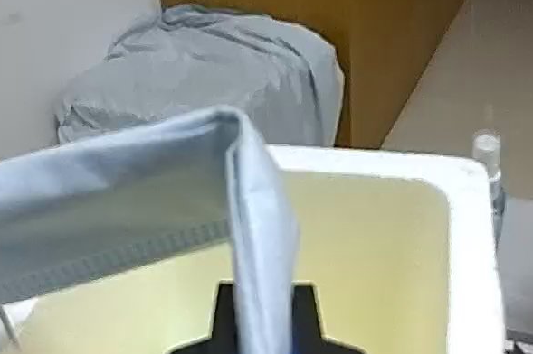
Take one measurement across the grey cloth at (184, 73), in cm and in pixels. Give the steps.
Actual span ≈ 66.4 cm
Edges: (83, 72), (342, 76)
Span in pixels = sqrt((342 - 83)^2 + (76 - 72)^2) = 259 px
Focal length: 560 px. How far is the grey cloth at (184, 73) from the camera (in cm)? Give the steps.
Depth = focal length * actual span / span in pixels = 560 * 66.4 / 259 = 143.6 cm
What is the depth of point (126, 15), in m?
1.487
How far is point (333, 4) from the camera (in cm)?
136.2
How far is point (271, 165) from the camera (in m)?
0.111
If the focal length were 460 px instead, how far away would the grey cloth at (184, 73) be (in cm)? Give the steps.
Depth = focal length * actual span / span in pixels = 460 * 66.4 / 259 = 117.9 cm
